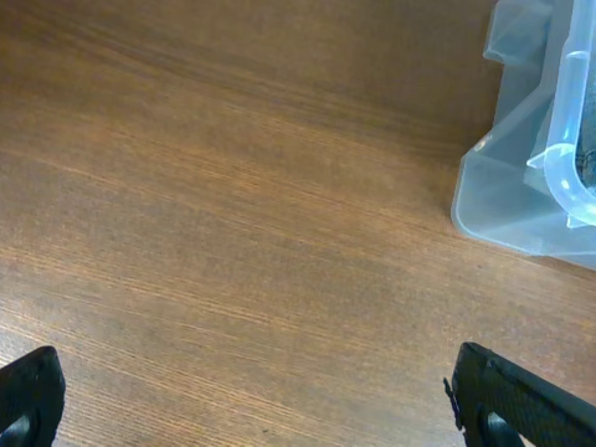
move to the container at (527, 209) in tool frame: 16.6 centimeters right, 2.9 centimeters down, 15.8 centimeters forward.
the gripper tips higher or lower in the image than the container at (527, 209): Lower.
